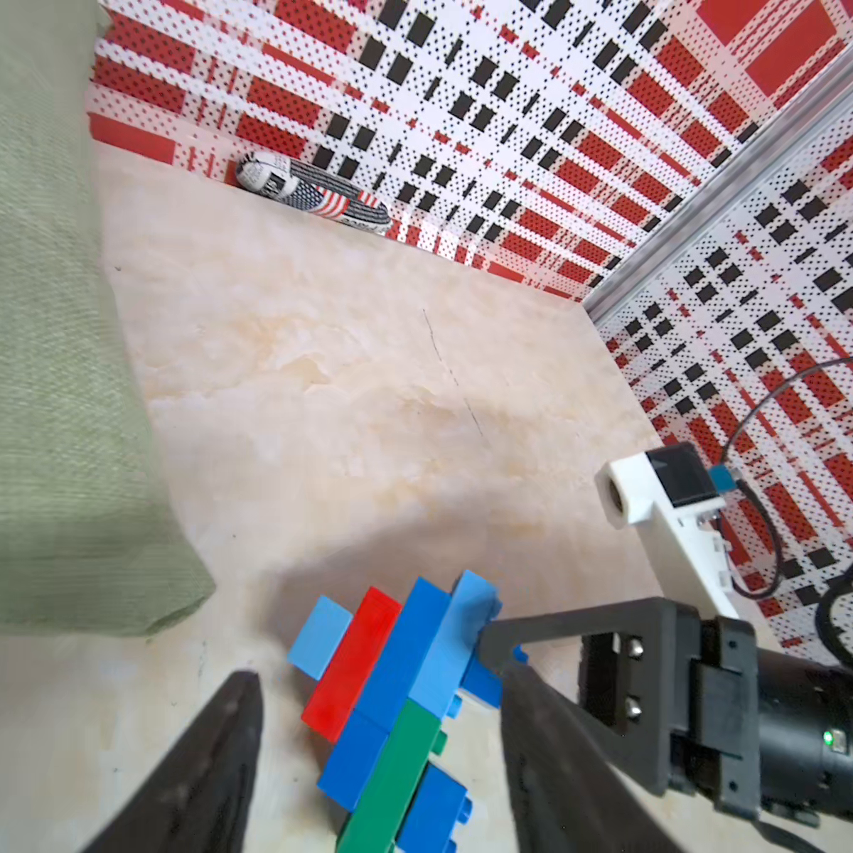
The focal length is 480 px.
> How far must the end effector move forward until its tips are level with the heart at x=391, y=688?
around 0.080 metres
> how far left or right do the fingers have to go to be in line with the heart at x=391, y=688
right: 0.005 metres
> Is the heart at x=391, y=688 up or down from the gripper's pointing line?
down
